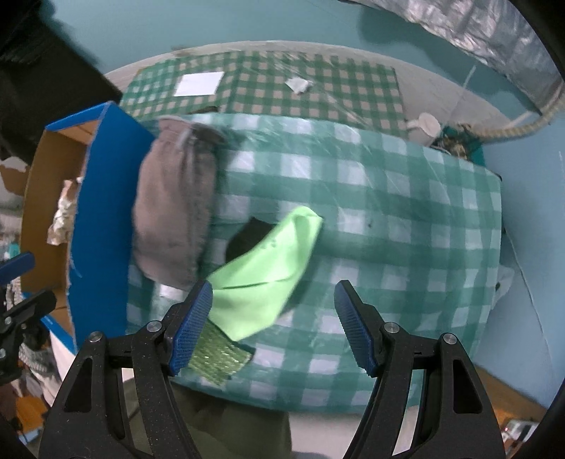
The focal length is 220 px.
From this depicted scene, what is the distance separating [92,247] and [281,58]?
2.665ft

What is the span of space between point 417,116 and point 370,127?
1.641ft

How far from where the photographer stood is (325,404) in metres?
0.220

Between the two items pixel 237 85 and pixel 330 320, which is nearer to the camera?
pixel 330 320

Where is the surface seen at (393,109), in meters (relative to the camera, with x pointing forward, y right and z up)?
(0.572, 0.404, 0.398)

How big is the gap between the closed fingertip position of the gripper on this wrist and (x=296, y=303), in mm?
124

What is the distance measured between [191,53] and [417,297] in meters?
1.076

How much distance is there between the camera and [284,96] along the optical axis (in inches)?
24.52

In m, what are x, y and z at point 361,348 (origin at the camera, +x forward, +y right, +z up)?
(0.073, 0.036, -0.048)

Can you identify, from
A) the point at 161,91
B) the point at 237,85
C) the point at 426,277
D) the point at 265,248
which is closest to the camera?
the point at 265,248

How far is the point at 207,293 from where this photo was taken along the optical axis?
10.9cm

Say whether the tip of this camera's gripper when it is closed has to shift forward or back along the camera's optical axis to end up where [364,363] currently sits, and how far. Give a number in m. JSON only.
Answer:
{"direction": "back", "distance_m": 0.062}

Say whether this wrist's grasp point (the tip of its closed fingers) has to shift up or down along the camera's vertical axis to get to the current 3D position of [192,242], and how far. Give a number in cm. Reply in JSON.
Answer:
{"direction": "up", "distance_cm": 2.1}

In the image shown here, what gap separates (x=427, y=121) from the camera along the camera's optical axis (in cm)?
67.6

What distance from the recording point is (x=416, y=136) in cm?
72.2

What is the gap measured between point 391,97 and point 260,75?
464 mm

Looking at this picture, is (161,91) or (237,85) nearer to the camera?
(237,85)

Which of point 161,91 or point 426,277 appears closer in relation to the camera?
point 426,277

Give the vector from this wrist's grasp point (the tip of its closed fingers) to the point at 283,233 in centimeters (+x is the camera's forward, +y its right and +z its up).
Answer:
(7.6, 0.8, 3.2)

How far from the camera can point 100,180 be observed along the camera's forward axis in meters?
0.185

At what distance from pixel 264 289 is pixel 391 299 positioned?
0.523 ft

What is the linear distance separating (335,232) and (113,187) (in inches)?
10.81

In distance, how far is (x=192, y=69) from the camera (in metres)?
0.670

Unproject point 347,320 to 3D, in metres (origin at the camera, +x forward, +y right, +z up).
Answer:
(0.094, 0.036, -0.044)

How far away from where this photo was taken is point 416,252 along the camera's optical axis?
230mm

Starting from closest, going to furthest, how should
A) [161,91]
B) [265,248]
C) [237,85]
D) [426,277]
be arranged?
[265,248] < [426,277] < [237,85] < [161,91]

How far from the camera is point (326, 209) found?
0.808 feet
